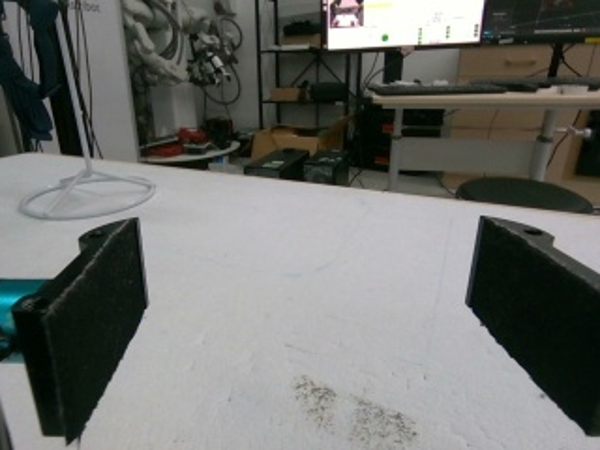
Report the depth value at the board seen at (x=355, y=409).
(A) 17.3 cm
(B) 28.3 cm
(A) 17.3 cm
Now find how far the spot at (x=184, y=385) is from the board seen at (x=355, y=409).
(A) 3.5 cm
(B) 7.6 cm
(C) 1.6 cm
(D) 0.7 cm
(B) 7.6 cm
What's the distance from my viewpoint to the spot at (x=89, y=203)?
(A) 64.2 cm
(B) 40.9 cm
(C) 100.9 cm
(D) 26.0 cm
(B) 40.9 cm
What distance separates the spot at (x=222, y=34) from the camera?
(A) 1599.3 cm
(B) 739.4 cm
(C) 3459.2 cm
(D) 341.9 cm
(D) 341.9 cm
